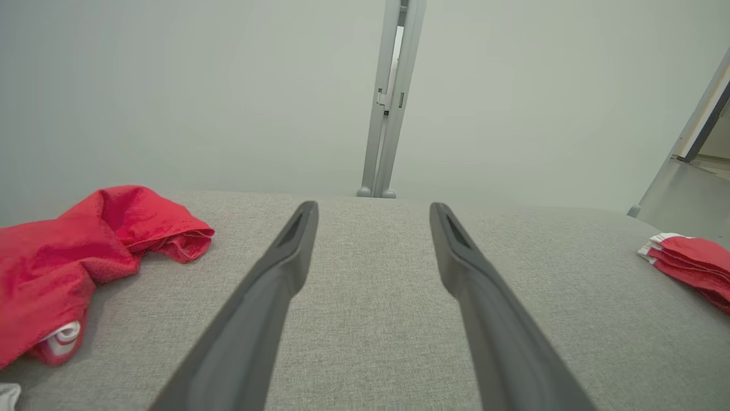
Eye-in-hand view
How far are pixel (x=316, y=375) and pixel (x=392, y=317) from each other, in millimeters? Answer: They're about 79mm apart.
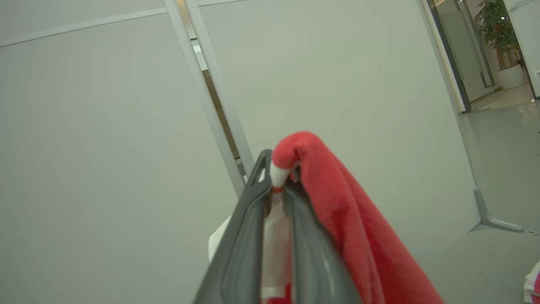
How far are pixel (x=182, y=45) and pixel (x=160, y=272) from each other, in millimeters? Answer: They're about 643mm apart.
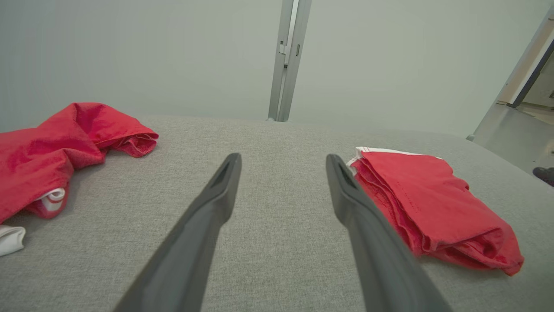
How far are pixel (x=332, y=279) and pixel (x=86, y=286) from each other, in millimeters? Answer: They're about 202mm apart.
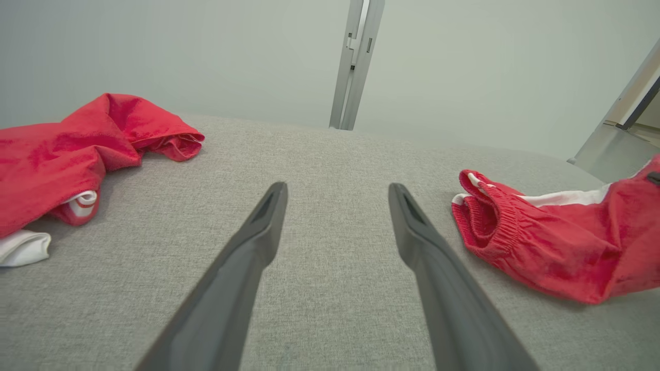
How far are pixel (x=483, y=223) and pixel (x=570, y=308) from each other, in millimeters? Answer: They're about 106mm apart.
